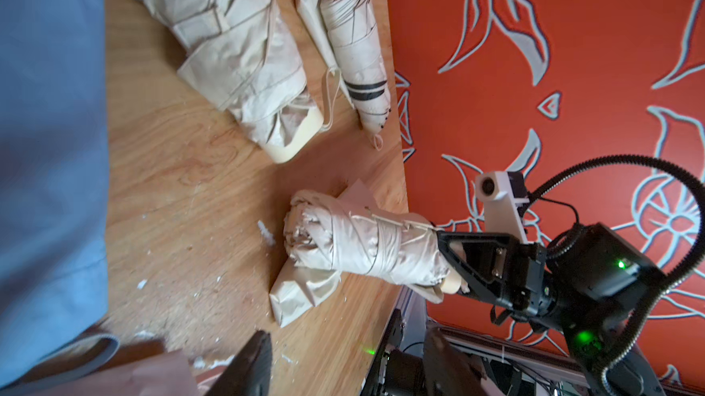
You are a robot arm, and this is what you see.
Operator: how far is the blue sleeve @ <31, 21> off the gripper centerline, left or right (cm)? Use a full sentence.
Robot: The arm's lateral step to align the jaws with the blue sleeve @ <31, 21> is 8.7 centimeters to the left.
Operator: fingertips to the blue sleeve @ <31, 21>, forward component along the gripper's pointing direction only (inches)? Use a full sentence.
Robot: Along where the gripper points, the separation between its tips and the blue sleeve @ <31, 21> is 0.9 inches.
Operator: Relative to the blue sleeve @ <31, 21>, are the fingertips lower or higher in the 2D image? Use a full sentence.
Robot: In the 2D image, the fingertips appear lower than the blue sleeve @ <31, 21>.
